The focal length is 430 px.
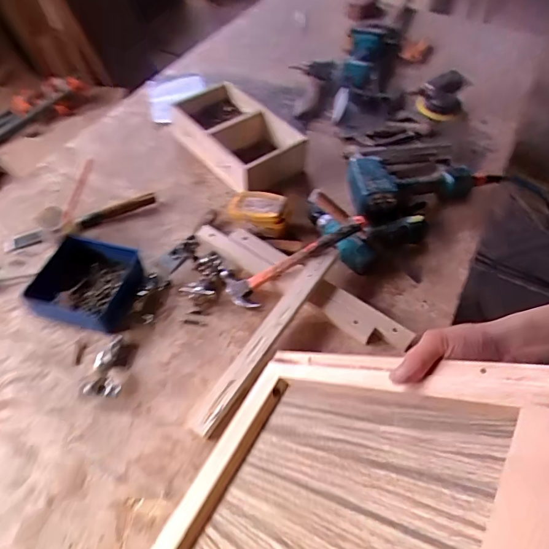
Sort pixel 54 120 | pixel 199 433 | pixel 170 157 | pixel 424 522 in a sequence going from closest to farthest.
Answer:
pixel 424 522, pixel 199 433, pixel 170 157, pixel 54 120

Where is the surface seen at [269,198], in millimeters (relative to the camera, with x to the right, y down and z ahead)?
(-10, -149, 843)

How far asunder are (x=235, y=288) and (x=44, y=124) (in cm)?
191.5

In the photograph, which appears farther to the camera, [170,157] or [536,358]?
[170,157]

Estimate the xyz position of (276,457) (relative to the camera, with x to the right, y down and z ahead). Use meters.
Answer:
(0.002, 0.202, 0.477)

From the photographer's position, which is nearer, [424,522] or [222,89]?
[424,522]

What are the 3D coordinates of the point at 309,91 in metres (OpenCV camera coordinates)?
(0.095, -0.491, 1.162)

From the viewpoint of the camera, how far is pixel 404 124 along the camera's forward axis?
3.491ft

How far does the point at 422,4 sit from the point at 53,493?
1974 mm

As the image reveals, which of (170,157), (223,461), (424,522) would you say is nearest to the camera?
(424,522)

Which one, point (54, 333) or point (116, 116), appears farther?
point (116, 116)

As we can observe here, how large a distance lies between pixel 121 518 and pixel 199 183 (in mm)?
676

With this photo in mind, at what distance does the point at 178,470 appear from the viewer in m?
0.601

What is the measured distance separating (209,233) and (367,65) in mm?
682

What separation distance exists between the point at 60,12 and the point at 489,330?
107.70 inches

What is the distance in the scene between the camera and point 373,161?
36.65 inches

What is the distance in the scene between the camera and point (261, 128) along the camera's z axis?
3.400ft

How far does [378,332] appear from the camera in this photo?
2.341 ft

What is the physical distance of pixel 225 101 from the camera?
3.441ft

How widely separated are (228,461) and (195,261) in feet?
1.278

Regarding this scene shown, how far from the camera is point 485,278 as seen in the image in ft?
6.621

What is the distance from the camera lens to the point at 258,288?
2.541 feet

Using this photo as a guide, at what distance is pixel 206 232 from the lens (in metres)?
0.848
